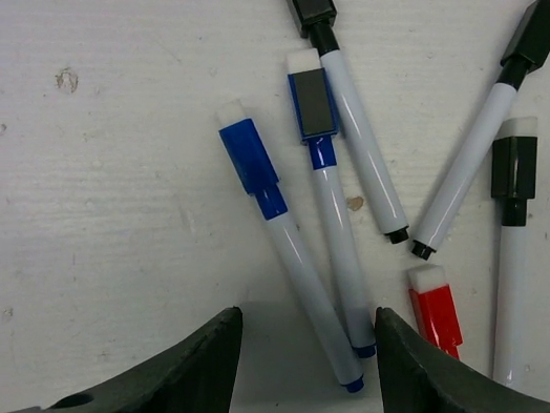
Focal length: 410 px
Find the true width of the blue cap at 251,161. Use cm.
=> 1.2 centimeters.
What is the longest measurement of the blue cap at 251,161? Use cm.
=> 3.3 centimeters.
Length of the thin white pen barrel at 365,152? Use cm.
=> 6.6 centimeters.
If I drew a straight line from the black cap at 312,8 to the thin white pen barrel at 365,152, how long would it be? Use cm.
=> 5.0 centimeters.
